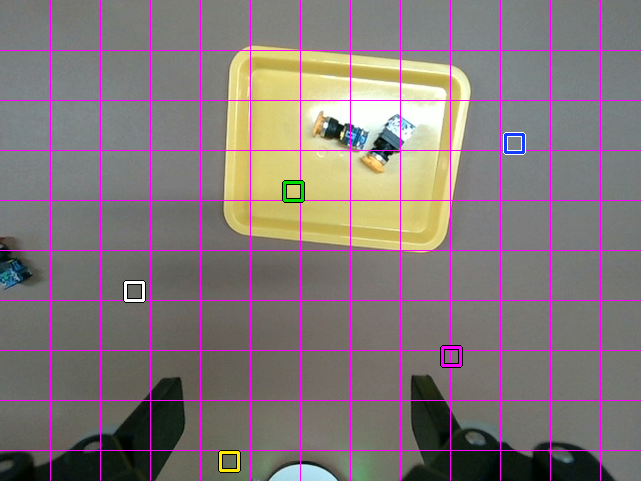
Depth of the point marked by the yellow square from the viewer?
Around 70.5cm
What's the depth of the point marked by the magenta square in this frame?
Around 64.4cm
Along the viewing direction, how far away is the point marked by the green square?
Around 59.2cm
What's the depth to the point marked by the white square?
Around 63.5cm
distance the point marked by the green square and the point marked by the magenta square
Around 37.4cm
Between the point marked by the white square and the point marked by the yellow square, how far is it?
Around 35.7cm
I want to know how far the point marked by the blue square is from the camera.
Around 56.4cm
